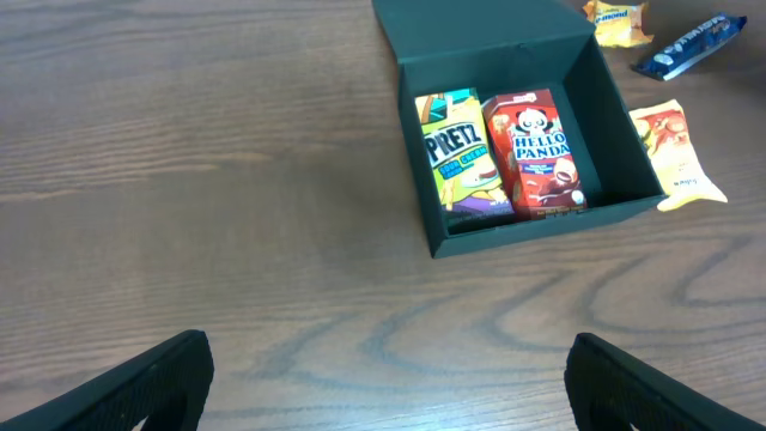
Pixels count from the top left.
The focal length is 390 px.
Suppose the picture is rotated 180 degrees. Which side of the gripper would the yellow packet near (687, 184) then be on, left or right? left
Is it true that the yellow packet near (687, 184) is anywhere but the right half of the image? no
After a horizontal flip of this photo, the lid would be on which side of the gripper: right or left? left
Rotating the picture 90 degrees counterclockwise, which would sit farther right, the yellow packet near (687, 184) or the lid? the yellow packet
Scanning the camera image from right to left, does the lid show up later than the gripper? no
